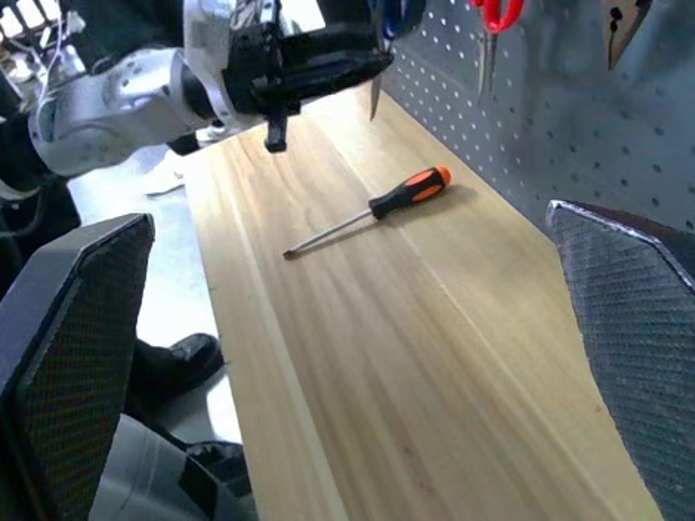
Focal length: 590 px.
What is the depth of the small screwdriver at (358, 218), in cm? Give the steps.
Actual size ≈ 17.7 cm
Edges: (285, 255), (449, 173)
Size in the image = √((449 − 285)² + (255 − 173)²) = 183 px
Distance from the camera = focal length × actual size / size in the image = 590 × 17.7 / 183 = 57.1 cm
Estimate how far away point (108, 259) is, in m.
0.082
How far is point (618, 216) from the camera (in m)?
0.086
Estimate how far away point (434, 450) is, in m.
0.364
